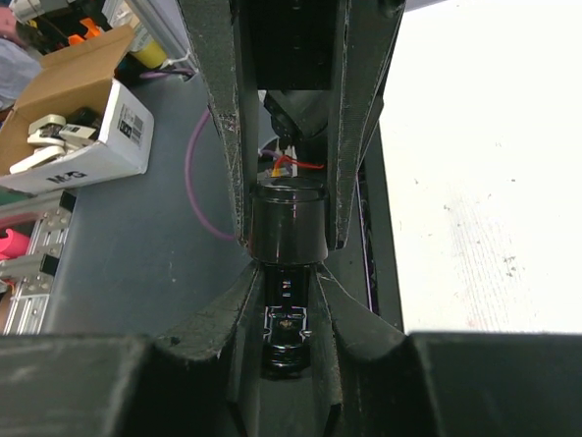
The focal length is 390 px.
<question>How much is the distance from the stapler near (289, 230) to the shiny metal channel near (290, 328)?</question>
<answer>Roughly 3.3 centimetres in a straight line.</answer>
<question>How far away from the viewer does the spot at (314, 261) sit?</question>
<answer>12.5 centimetres.</answer>
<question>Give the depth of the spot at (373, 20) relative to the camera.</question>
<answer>Close to 11.4 centimetres.</answer>
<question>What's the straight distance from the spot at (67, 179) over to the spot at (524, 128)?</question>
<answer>68.9 centimetres or so.</answer>
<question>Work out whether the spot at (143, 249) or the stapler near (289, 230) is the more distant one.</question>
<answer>Looks like the spot at (143, 249).</answer>
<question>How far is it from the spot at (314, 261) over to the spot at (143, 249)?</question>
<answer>Roughly 51.9 centimetres.</answer>
